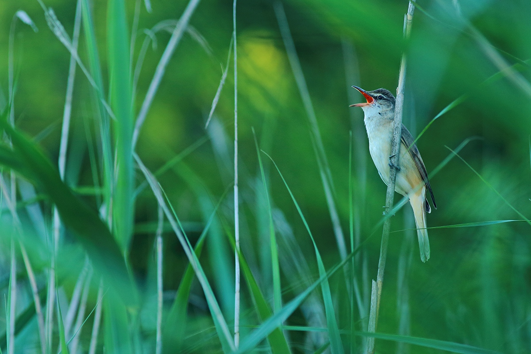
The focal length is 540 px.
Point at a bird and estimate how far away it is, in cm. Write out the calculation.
Position in the image: (406, 159)
Opposite edges: (370, 90), (429, 258)
Span in pixels = sqrt((429 - 370)^2 + (258 - 90)^2) = 178 px
Actual span: about 17.0 cm
Distance = focal length * actual span / span in pixels = 540 * 17.0 / 178 = 51.6 cm
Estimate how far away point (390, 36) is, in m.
0.216
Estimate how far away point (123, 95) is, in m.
0.283
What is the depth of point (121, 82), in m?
0.285
